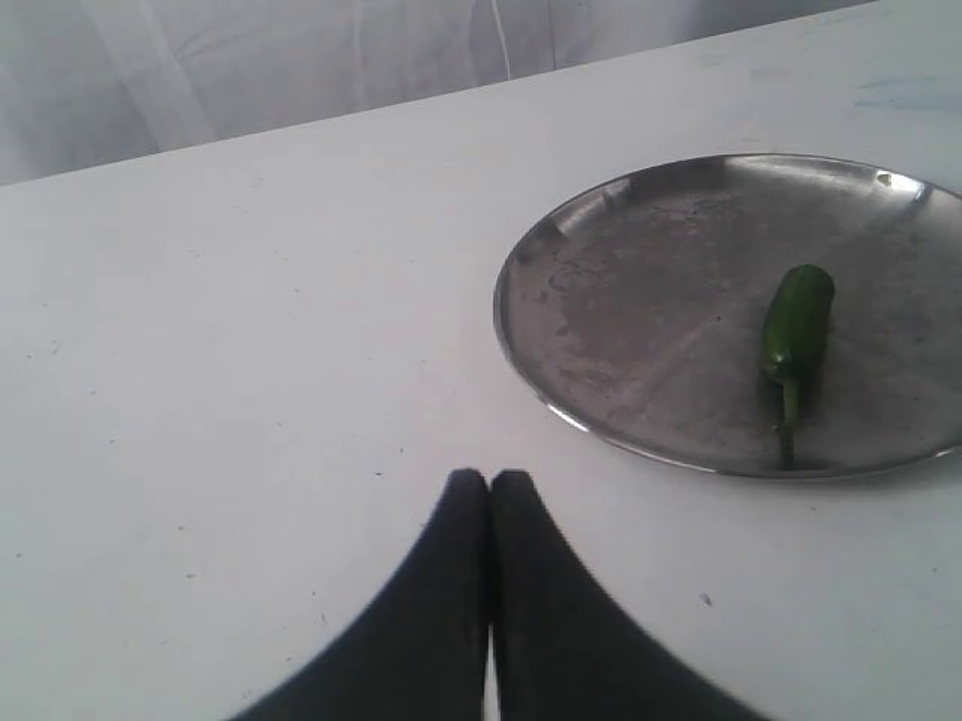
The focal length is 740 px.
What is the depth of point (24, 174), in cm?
76.0
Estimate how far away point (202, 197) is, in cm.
60.0
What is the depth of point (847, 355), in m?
0.334
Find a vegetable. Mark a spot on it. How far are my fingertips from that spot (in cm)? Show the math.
Where the fingertips would meet: pixel (489, 524), depth ≈ 12.0 cm
Vegetable: pixel (795, 329), depth ≈ 31.7 cm
Ahead = object depth − fingertip depth = 31.7 − 12.0 = 19.7 cm
Right of the fingertips ≈ 13.3 cm
Down from the fingertips ≈ -3.1 cm
Straight-line distance = √(ahead² + right² + down²) = √(19.7² + 13.3² + (-3.1)²) = 24.0 cm
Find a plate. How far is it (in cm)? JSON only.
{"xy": [632, 329], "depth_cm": 37.1}
